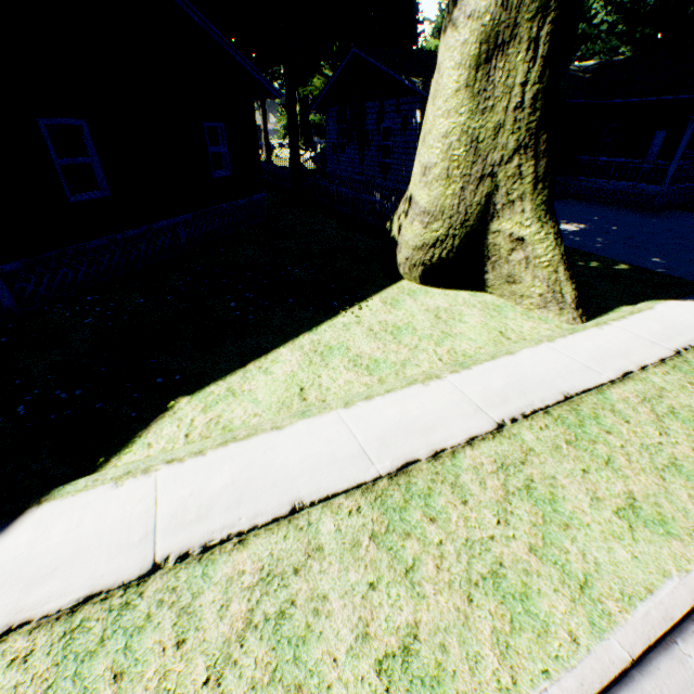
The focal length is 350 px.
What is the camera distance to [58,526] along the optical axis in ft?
10.9

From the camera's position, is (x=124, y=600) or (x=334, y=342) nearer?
(x=124, y=600)

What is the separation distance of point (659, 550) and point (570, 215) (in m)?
16.5

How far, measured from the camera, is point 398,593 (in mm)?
2830

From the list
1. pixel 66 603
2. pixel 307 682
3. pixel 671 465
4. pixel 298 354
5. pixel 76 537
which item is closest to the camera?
pixel 307 682

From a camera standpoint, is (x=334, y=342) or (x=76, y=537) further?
(x=334, y=342)

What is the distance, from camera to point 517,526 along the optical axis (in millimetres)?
3303

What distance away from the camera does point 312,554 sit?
3.09 metres

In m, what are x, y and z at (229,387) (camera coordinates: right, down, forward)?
(-1.79, 0.62, 5.28)

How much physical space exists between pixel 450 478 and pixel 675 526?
207 cm

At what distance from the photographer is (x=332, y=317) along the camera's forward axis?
725cm

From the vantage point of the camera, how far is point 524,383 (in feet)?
17.0

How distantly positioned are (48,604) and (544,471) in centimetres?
475

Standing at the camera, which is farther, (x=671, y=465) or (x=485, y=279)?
(x=485, y=279)

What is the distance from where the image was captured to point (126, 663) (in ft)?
8.10

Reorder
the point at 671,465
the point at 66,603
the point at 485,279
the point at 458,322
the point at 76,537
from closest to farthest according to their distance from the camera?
1. the point at 66,603
2. the point at 76,537
3. the point at 671,465
4. the point at 458,322
5. the point at 485,279

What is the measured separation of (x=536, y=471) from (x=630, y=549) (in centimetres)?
96

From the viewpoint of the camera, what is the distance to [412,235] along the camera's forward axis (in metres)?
8.45

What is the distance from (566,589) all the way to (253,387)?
14.0 ft

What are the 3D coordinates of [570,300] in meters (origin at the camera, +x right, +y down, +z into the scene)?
(4.46, -0.92, 6.92)

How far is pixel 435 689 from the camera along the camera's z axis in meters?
2.35

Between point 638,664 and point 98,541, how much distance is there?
451 cm

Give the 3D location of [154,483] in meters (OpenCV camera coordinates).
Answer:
(-2.07, 1.47, 3.74)
